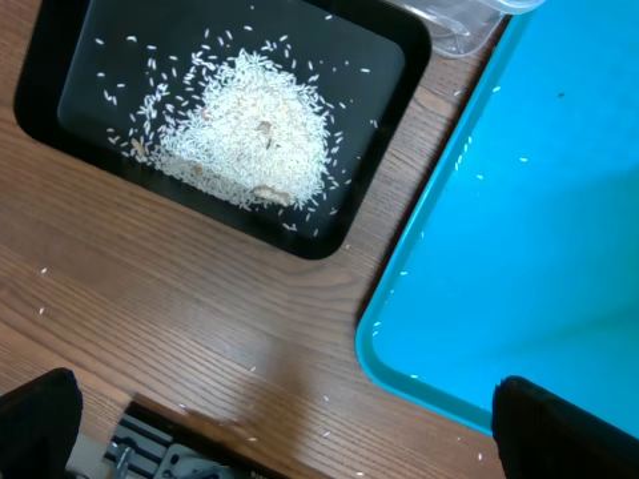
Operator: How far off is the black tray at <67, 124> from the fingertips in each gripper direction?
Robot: Left 0.184 meters / up 0.002 meters / forward 0.292 meters
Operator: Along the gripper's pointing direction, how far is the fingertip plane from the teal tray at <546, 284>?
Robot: ~0.231 meters
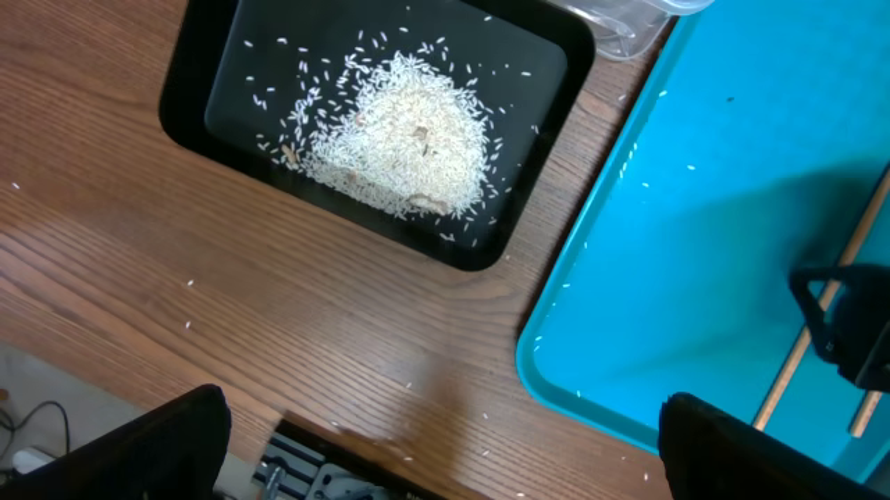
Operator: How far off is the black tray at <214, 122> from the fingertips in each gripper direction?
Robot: Left 0.184 meters / up 0.007 meters / forward 0.293 meters
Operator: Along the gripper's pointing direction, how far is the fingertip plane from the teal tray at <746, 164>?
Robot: ~0.256 meters
